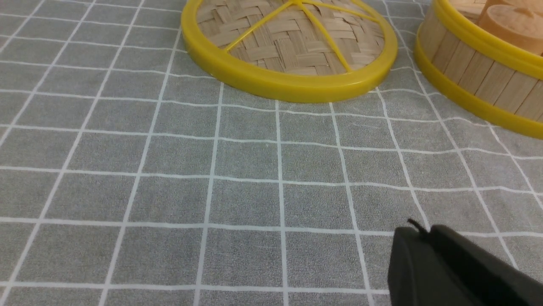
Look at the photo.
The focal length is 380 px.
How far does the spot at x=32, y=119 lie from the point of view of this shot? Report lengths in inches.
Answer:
The camera is 11 in from the spot at x=32, y=119.
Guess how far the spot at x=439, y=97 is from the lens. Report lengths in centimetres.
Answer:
Depth: 36 cm.
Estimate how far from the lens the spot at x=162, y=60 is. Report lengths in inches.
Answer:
13 in.
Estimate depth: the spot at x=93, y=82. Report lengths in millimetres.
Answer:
The camera is 308 mm from the spot at x=93, y=82.
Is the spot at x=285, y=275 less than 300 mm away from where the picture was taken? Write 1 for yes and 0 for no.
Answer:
1
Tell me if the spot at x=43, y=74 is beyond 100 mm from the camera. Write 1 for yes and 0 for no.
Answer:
1
